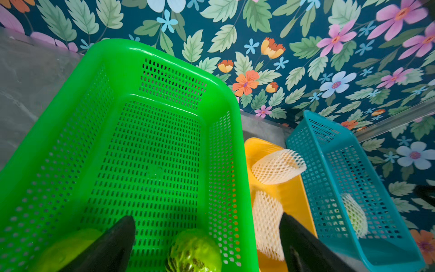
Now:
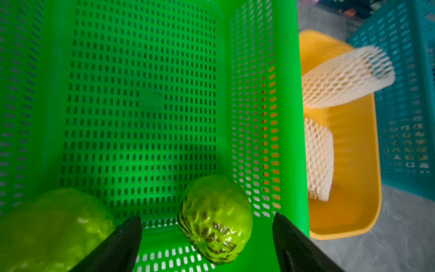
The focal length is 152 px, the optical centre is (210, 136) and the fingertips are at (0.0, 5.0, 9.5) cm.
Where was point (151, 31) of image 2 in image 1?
[161, 130]
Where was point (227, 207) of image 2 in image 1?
[203, 247]
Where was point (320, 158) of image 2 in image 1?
[273, 222]
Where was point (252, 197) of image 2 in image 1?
[222, 248]
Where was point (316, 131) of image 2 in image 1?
[269, 201]
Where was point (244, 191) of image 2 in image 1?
[216, 242]
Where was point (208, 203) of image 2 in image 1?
[190, 244]
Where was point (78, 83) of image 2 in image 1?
[110, 158]
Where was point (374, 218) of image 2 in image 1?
out of view
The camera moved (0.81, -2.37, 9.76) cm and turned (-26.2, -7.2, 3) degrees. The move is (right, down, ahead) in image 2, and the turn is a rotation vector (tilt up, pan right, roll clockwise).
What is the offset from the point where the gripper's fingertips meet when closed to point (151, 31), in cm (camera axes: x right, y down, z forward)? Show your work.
Same point in image 1: (161, 130)
Lens distortion: small, but non-square pixels can throw off triangulation
Depth ~ 19.8 cm
Right of the camera ~ -7.6 cm
Down from the camera ~ -12.9 cm
From the fingertips = (right, down, depth) - fingertips = (-7.6, -12.9, 19.8) - (0.0, 5.0, 9.5) = (-7.6, -17.9, 10.3) cm
Between the fingers? no
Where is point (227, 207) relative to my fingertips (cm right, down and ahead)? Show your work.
Same point in image 1: (203, 247)
Lens distortion: small, but non-square pixels can throw off triangulation
Depth ~ 12.8 cm
Right of the camera ~ 1.4 cm
Down from the camera ~ 5.6 cm
From the fingertips = (right, down, depth) - fingertips = (1.4, 5.6, 12.8) - (0.0, 5.0, 9.5) = (1.4, 0.6, 3.3) cm
Between the fingers? no
